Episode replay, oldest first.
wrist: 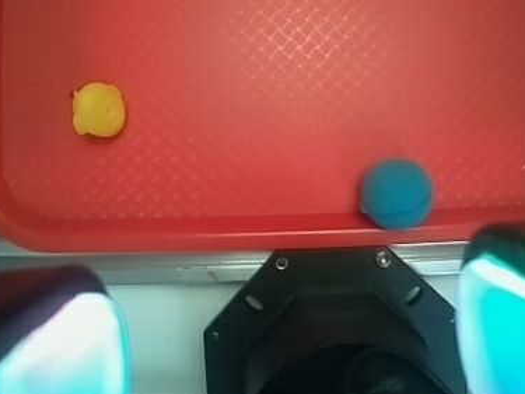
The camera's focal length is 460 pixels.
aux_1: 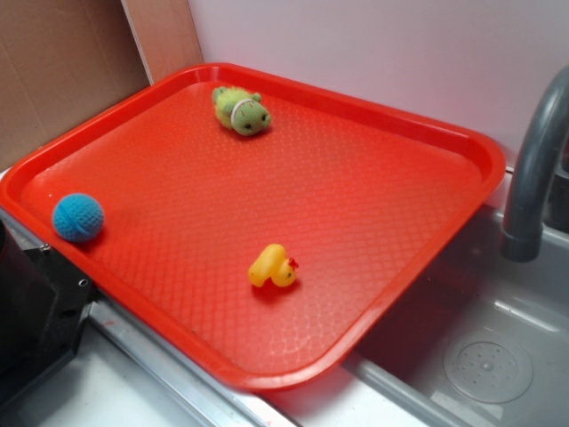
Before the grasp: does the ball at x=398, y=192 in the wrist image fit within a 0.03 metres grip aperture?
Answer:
no
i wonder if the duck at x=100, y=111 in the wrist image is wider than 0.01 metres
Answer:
yes
